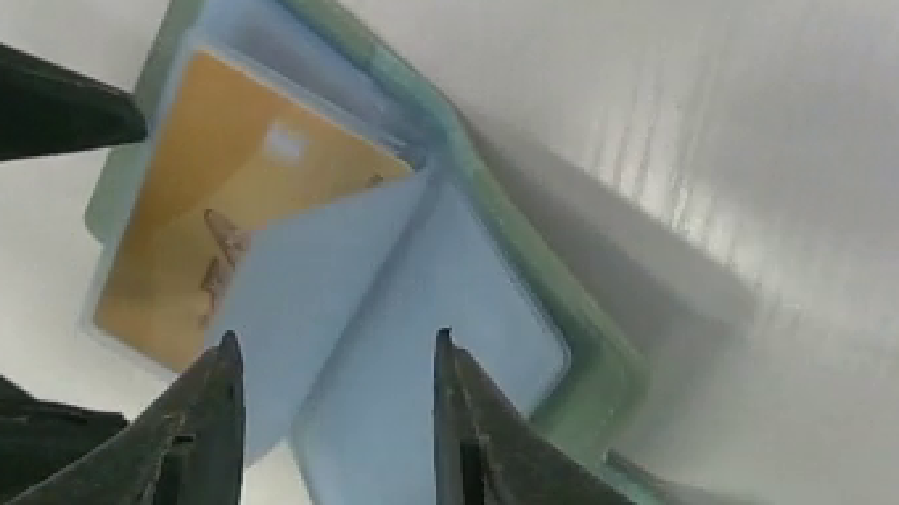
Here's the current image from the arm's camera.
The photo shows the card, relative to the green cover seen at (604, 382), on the left.
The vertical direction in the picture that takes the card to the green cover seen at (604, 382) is down.
